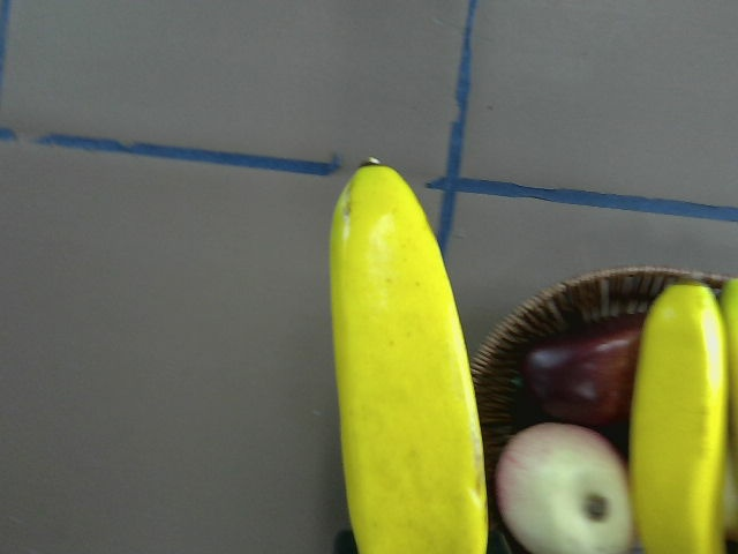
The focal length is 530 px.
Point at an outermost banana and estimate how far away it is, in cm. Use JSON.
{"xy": [411, 438], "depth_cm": 12.3}
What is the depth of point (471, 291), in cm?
38.8
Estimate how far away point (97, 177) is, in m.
0.440
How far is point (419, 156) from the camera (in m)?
0.397
